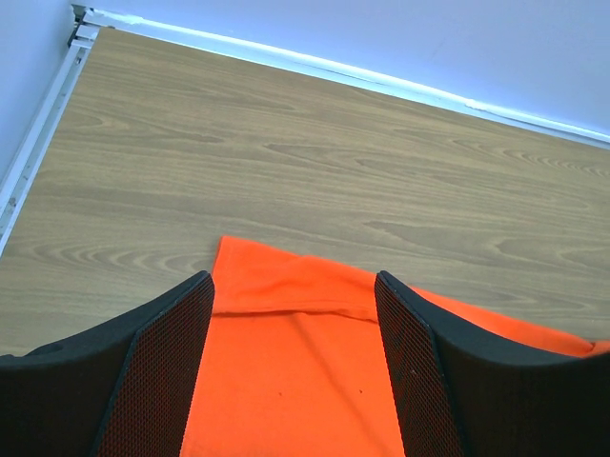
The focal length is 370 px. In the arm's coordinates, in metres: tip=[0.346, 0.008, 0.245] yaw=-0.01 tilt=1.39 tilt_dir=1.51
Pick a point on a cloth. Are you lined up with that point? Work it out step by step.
Cloth: at (293, 380)
Where the gripper would land, going straight down: (237, 366)
Gap right in the image ≈ 0.054 m
Gap up in the image ≈ -0.010 m
Image right, in the arm's axes = (cos(yaw), sin(yaw)) = (cos(-0.01), sin(-0.01)) = (1.000, -0.010)
Image up, in the arm's axes = (-sin(yaw), cos(yaw)) = (0.010, 1.000)
Move = gap right * image right + gap up * image up = 0.054 * (1.000, -0.010) + (-0.010) * (0.010, 1.000) = (0.054, -0.011) m
Goal = tip + move = (0.346, 0.008) + (0.054, -0.011) = (0.400, -0.003) m
Length of the move = sqrt(0.054^2 + (-0.011)^2) = 0.055 m
Lined up (within 0.02 m)? 0.055 >= 0.02, so no
